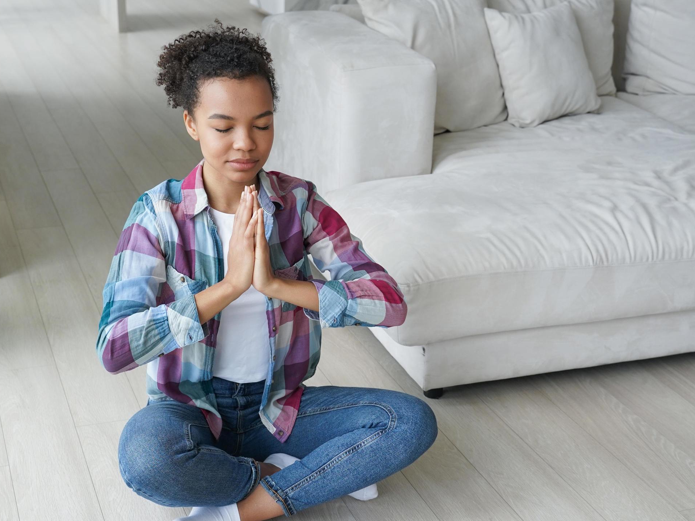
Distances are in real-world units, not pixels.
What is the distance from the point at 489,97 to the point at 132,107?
215 centimetres

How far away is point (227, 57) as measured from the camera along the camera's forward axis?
144 cm

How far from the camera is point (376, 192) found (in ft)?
7.45

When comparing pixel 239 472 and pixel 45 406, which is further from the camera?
pixel 45 406

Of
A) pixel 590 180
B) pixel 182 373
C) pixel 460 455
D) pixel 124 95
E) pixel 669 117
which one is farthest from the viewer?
pixel 124 95

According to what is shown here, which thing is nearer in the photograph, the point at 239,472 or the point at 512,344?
the point at 239,472

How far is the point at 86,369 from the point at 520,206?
108 cm

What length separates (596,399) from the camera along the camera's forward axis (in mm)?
2126

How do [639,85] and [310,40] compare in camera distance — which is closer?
[310,40]

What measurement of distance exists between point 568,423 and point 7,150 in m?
2.60

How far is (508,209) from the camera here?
2.13 metres

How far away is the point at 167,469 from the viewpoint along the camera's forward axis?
1.48 m

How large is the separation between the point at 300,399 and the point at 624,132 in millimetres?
1498

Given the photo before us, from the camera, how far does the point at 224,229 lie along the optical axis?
1558mm

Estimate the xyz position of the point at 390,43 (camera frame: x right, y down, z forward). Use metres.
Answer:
(0.12, -0.59, 2.54)

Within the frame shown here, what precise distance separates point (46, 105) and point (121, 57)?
113cm

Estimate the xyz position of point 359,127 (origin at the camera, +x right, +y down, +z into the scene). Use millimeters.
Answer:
(30, -340, 2381)

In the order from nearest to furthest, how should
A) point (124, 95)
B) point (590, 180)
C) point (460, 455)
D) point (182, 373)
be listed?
point (182, 373)
point (460, 455)
point (590, 180)
point (124, 95)

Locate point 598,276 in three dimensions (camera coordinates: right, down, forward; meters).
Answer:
(0.55, 0.04, 2.05)

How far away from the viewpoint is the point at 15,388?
2056 millimetres

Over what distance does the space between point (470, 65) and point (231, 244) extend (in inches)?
59.6

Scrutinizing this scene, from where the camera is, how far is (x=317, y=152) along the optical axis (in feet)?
8.40

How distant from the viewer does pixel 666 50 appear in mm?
3123
